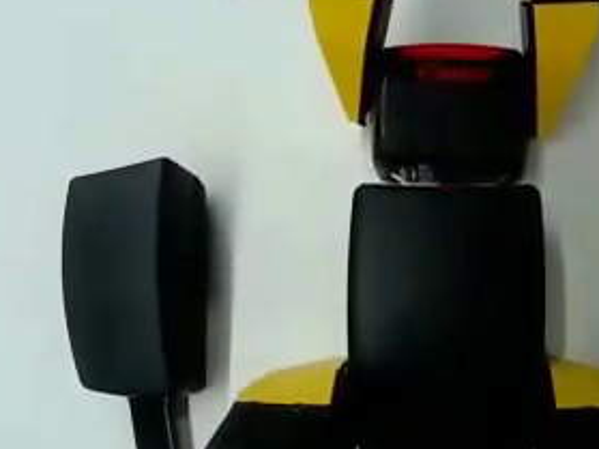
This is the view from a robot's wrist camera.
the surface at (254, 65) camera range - 0.184 meters
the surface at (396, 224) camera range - 0.106 meters
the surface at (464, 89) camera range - 0.125 meters
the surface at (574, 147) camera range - 0.132 meters
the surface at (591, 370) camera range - 0.085 meters
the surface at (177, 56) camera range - 0.201 meters
